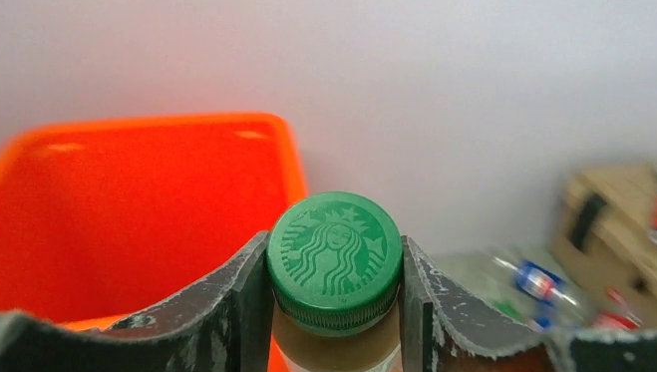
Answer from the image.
Looking at this photo, what's the depth of the spot at (337, 301)?

Roughly 11.3 centimetres.

Using depth, how far is the spot at (115, 70) from the spot at (337, 301)?

Roughly 56.9 centimetres.

Depth reading at the spot at (115, 70)?

Roughly 57.6 centimetres.

If I'm looking through this camera, how far away is the spot at (82, 166)?

Roughly 51.8 centimetres.

Is the spot at (274, 170) nearer than 100 centimetres to the camera or not?

Yes.

The spot at (342, 114) is how far from the camera?

Roughly 65.6 centimetres.

